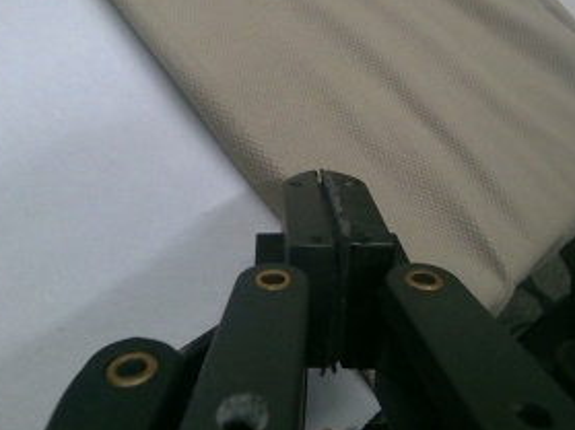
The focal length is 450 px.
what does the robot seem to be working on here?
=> handling or folding some fabric
Does point (388, 297) appear deeper in the image than point (415, 239)?
=> no
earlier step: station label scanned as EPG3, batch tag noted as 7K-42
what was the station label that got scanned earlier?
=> EPG3
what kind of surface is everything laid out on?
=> a plain white surface
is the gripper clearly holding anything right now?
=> no, the jaws look closed with nothing clearly held
What distance separates point (64, 258) from the spot at (415, 81) in cm?
=> 12.9 cm
So is point (64, 258) further from the camera than 20 cm, would you say?
=> no
Is the spot at (415, 81) set back farther from the camera than point (409, 196)?
=> yes
